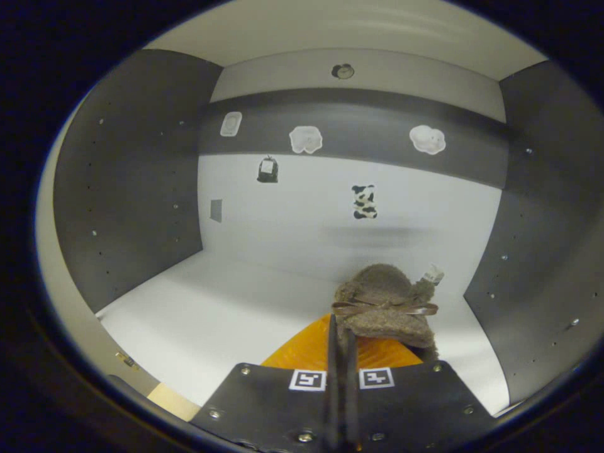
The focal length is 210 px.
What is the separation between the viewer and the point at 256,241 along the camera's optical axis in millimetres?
323

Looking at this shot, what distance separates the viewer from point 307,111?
232 mm

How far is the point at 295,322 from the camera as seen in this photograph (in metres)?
0.222

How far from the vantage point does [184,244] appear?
325mm

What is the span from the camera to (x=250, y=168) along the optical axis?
0.286 meters

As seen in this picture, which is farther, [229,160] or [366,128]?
[229,160]

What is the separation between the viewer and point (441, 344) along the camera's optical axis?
0.158 meters

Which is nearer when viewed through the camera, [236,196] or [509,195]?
[509,195]

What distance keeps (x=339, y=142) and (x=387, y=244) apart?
16.7 cm

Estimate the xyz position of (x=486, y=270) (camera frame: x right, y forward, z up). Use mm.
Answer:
(256, 192, -71)

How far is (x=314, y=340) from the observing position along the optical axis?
0.099 metres

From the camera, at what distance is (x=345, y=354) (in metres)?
0.083

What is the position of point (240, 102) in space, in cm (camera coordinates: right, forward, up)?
(-11.0, 25.6, 22.1)

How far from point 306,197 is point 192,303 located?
0.751 feet

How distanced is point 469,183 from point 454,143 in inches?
2.51

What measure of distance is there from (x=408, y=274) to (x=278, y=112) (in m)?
0.328

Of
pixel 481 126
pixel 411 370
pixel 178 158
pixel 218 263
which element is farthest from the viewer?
pixel 218 263

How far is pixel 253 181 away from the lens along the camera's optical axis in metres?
0.291

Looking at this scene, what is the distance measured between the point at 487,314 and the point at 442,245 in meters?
0.135

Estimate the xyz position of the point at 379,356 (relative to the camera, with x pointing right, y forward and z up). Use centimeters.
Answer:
(3.5, 7.6, -7.4)

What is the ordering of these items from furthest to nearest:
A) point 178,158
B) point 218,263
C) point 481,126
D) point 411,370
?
point 218,263
point 178,158
point 481,126
point 411,370

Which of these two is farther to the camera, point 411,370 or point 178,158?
point 178,158

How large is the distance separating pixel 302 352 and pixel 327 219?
0.208 m
